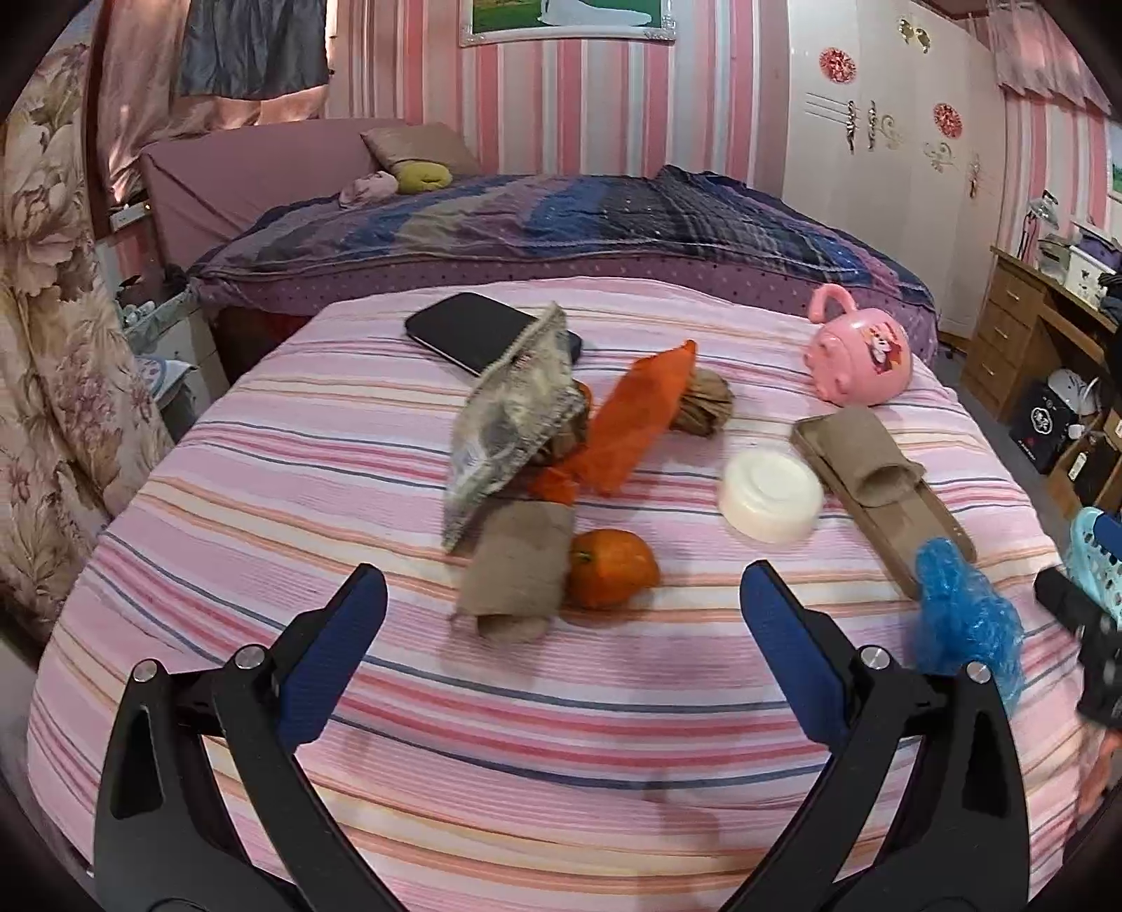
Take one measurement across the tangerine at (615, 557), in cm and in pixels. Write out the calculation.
Actual span ~ 3.4 cm
Edges: (610, 610), (618, 529)
Span in pixels = sqrt((618 - 610)**2 + (610 - 529)**2) = 81 px
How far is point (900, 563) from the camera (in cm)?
17.0
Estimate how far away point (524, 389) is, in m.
0.191
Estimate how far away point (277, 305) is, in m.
0.933
